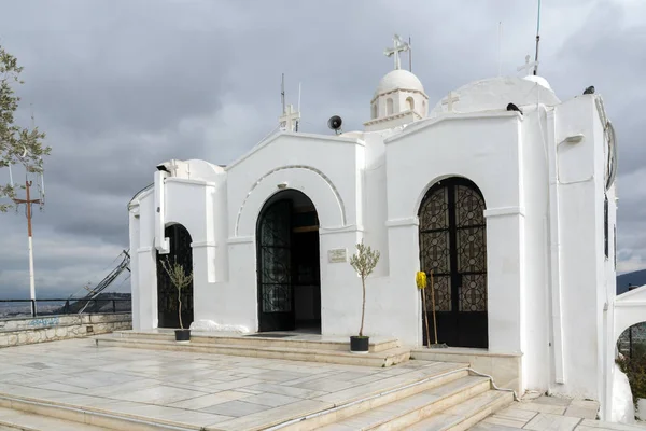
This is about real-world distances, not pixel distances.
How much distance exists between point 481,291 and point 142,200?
33.7 ft

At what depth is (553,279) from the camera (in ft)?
31.7

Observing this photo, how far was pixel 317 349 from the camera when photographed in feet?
35.7

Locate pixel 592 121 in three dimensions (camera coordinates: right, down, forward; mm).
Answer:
(4658, -1627, 9695)

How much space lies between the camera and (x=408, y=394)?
801 cm

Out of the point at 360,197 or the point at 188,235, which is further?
the point at 188,235

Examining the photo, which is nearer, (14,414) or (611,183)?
(14,414)

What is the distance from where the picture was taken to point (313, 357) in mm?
10461

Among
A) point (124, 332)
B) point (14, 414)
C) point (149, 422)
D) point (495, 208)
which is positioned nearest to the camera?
point (149, 422)

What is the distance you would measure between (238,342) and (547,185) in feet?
22.9

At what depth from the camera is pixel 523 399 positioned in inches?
367

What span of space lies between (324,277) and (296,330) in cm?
237

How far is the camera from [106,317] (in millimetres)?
18188

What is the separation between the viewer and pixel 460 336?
415 inches

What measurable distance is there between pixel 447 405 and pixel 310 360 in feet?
10.3

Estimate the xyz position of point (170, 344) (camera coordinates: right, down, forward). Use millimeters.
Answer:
(-3494, 2951, 12875)

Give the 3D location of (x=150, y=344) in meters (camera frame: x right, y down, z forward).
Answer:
(-4.10, 3.05, 13.33)

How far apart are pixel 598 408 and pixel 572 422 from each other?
141 centimetres

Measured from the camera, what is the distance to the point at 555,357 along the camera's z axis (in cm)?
957

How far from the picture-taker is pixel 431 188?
10992 millimetres

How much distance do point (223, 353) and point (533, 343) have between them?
6.21 metres

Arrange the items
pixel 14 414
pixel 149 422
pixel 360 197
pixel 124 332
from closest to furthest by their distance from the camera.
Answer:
pixel 149 422 < pixel 14 414 < pixel 360 197 < pixel 124 332

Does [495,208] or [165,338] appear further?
[165,338]
